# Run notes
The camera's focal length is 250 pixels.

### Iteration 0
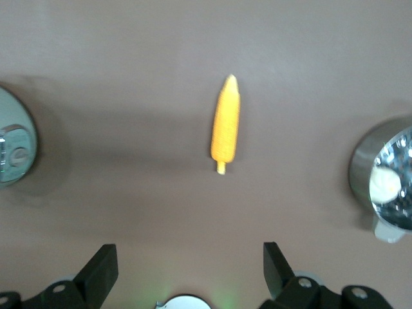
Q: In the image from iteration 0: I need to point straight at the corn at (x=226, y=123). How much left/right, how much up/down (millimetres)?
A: 54 to the right, then 84 up

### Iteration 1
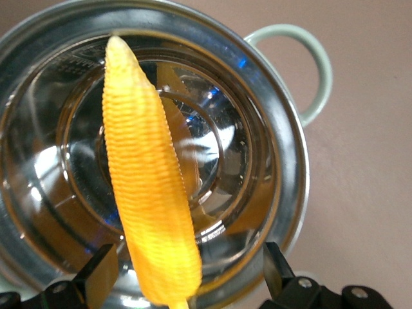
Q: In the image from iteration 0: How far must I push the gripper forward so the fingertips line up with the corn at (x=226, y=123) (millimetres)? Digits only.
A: 365
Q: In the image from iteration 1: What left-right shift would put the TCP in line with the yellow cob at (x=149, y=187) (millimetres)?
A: 32 to the left
